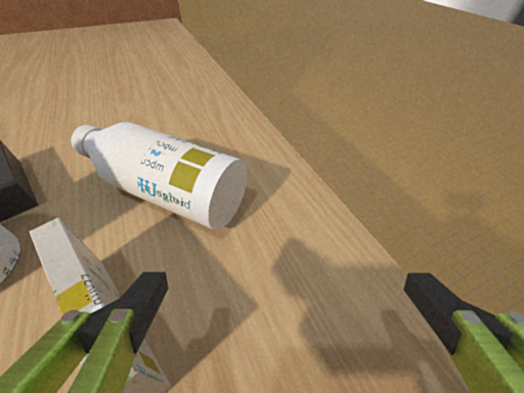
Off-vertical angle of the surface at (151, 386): 0 degrees
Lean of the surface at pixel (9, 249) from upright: 0 degrees
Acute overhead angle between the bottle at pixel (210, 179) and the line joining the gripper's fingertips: 26 degrees
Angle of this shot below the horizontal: 48 degrees
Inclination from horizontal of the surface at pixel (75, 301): 0 degrees
